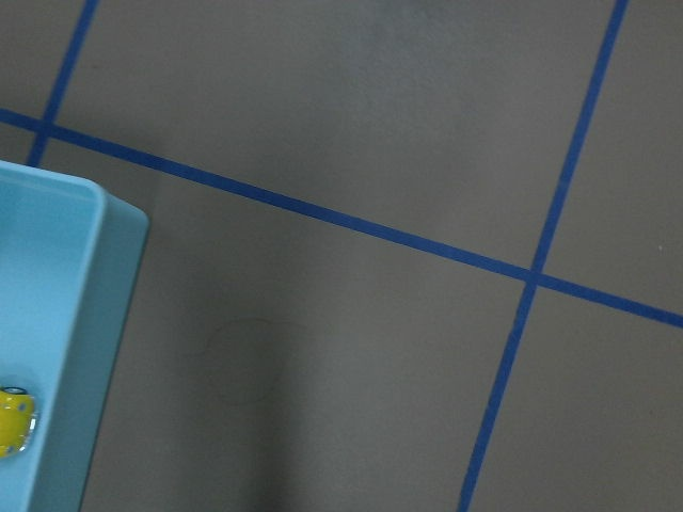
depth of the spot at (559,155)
38.9cm

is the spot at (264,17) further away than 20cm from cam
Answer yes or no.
yes

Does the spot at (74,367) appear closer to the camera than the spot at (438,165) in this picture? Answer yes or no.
yes

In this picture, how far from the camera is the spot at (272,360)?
38.2cm

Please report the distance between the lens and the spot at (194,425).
38.0cm

